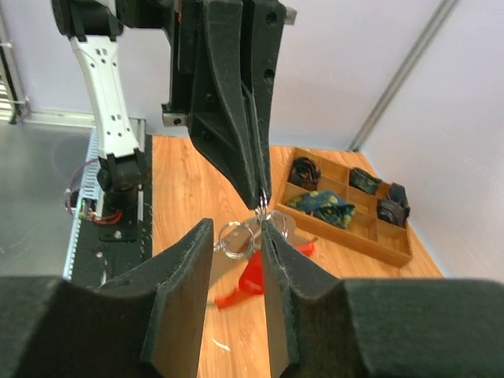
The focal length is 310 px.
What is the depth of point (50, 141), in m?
0.73
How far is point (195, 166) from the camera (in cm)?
80.6
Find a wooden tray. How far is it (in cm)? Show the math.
Pixel: (372, 236)
Endpoints: (281, 181), (409, 231)
Size in the image = sqrt((409 - 281)^2 + (231 - 181)^2) = 137 px
Physical size ≈ 35.5 cm
Depth = focal length * physical size / size in the image = 310 * 35.5 / 137 = 80.3 cm
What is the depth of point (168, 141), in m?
0.85
